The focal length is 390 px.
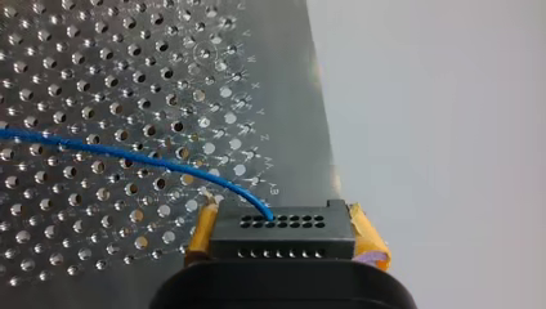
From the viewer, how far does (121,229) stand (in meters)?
0.283

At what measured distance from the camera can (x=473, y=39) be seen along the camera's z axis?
0.319 m

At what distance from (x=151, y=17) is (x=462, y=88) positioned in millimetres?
251

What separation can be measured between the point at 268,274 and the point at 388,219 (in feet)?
0.838

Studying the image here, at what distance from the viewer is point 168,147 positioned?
28.6 cm

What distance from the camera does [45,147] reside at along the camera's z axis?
279 mm

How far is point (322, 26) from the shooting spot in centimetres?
30.4

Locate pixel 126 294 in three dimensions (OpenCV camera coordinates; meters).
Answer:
(-0.108, 0.094, 0.283)

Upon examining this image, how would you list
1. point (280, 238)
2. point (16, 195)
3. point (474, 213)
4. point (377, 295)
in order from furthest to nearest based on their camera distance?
point (474, 213) → point (16, 195) → point (280, 238) → point (377, 295)

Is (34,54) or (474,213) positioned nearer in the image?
(34,54)

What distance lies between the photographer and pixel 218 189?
0.949 ft

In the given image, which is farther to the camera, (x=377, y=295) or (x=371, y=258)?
(x=371, y=258)

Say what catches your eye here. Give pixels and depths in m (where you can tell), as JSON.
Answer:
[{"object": "blue cable", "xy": [130, 155]}, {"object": "black connector", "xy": [283, 234], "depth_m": 0.106}]

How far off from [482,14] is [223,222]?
31.0 centimetres

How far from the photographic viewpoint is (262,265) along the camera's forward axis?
0.082m

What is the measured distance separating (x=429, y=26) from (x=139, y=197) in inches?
10.37

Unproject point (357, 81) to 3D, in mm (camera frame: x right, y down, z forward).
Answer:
(66, -67, 308)

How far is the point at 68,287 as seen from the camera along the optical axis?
28.0cm
